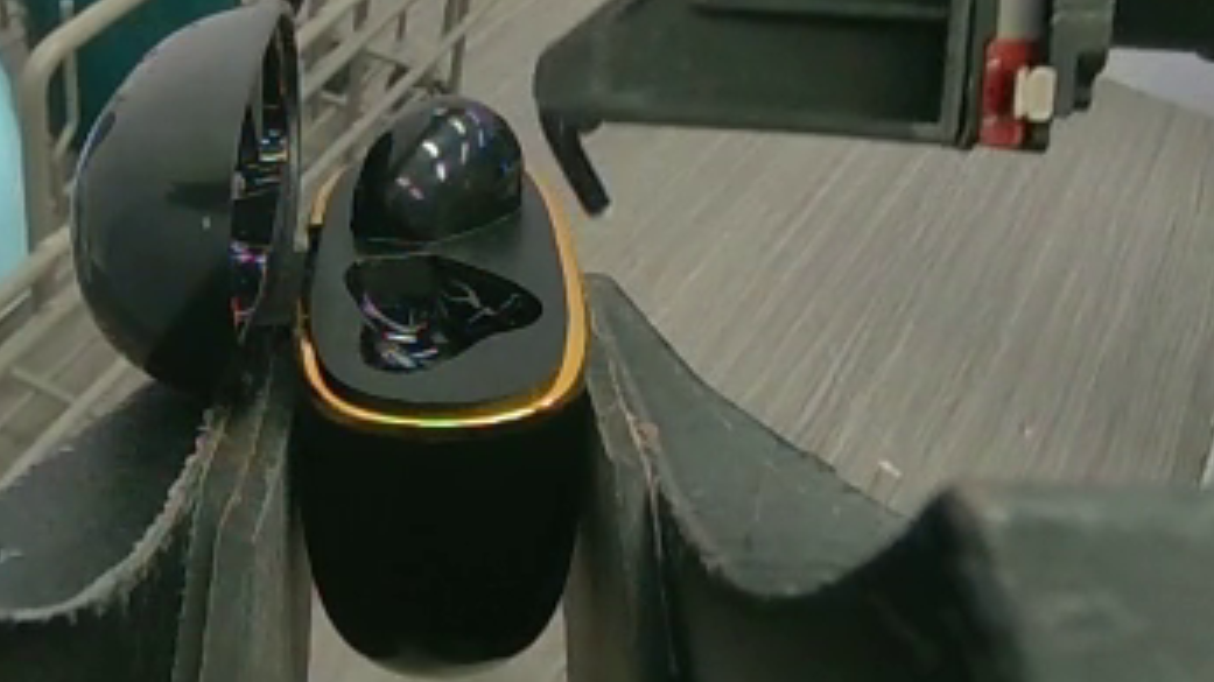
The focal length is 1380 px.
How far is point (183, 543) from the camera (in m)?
0.079
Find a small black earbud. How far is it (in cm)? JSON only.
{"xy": [446, 166], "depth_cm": 12.1}
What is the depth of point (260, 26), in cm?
11.5
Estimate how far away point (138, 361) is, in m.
0.097
